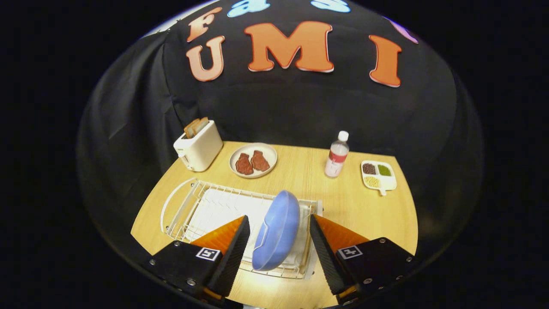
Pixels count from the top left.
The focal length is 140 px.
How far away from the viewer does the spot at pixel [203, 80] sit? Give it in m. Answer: ~0.53 m.
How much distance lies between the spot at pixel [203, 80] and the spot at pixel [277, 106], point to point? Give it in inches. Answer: ~17 in.
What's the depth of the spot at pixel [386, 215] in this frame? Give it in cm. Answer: ~31 cm.
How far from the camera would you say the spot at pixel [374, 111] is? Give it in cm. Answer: ~45 cm.
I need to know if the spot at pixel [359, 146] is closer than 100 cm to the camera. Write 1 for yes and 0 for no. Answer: 1
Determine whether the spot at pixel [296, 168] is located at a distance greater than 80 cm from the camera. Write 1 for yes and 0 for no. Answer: 0
